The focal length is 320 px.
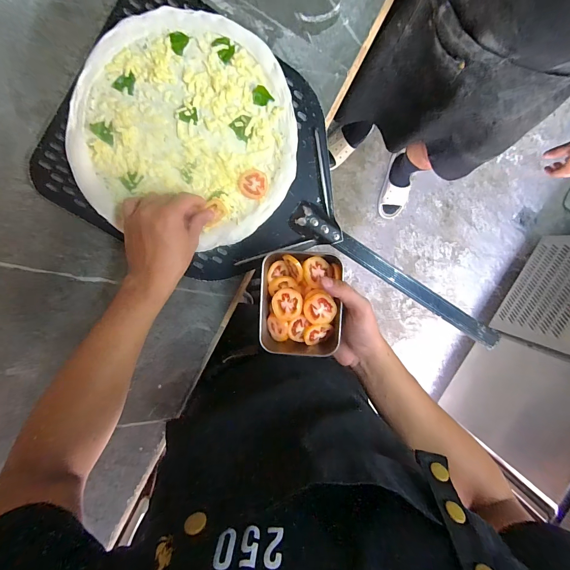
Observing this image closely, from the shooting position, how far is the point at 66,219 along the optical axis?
1.562 ft

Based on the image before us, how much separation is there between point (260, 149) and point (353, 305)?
0.906 feet

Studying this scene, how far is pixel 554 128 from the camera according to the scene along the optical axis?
1.467 meters

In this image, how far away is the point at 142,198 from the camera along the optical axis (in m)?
0.438

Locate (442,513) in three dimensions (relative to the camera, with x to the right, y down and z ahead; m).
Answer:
(0.121, 0.176, 0.247)

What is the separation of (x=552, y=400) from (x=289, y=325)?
1.467 metres

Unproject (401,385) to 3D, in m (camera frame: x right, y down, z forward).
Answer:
(0.156, 0.135, 0.429)

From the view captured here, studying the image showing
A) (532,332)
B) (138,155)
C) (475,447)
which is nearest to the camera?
(475,447)

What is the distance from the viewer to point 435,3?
1.605ft

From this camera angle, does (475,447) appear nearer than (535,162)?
Yes

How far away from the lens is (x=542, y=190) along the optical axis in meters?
1.524

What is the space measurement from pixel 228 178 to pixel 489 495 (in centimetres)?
54.1

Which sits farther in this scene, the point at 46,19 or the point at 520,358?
the point at 520,358

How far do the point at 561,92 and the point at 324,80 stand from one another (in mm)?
404

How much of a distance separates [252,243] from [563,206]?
1.748 meters

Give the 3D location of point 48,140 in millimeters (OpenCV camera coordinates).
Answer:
(-334, -203, 451)

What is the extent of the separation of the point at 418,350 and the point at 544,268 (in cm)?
64.2

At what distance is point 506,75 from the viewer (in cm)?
50.6

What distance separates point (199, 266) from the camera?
0.503 metres

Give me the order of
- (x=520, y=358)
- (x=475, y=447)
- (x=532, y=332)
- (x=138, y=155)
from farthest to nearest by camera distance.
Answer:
1. (x=520, y=358)
2. (x=532, y=332)
3. (x=138, y=155)
4. (x=475, y=447)

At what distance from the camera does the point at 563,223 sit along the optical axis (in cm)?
154.0

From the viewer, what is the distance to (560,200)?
153.2 centimetres

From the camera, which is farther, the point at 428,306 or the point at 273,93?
the point at 428,306
